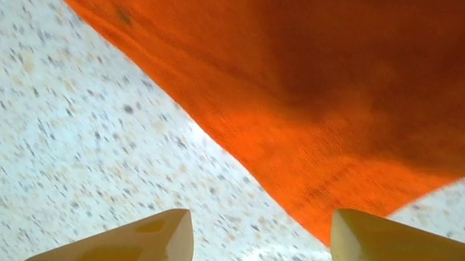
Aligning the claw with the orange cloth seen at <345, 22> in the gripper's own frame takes 2.3 centimetres right and 4.6 centimetres up.
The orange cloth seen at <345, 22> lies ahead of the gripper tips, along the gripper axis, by 2.8 centimetres.
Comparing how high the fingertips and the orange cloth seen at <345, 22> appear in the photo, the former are lower.
